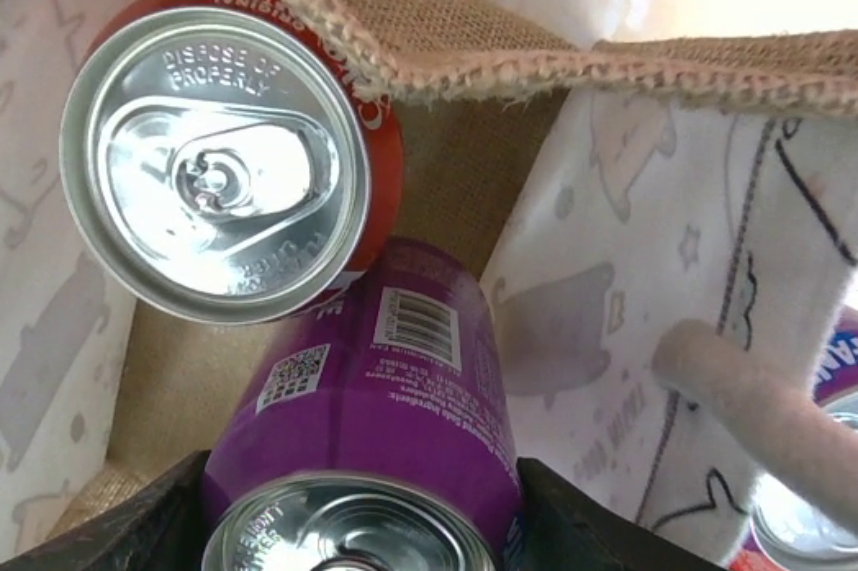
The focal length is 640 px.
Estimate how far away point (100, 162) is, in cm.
10.9
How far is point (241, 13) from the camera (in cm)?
10.0
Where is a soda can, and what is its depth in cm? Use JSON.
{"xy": [361, 491], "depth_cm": 10.3}
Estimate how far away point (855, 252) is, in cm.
7.7
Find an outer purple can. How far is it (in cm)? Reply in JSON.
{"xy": [379, 385], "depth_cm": 11.6}
